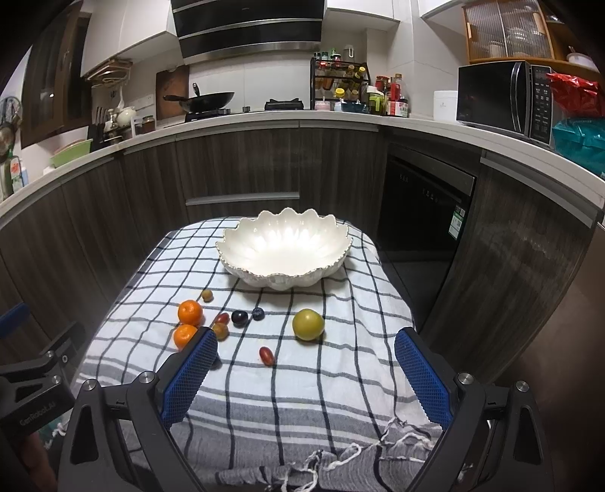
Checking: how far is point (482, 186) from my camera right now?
I'd say 15.4 in.
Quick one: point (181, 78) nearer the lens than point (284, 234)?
no
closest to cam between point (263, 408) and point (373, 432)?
Looks like point (373, 432).
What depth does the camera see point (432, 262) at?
Approximately 25.9 in.
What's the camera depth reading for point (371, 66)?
That's 40.4 in.
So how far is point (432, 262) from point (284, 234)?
About 18.3 in, straight-line.
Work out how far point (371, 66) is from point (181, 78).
approx 49.7 in
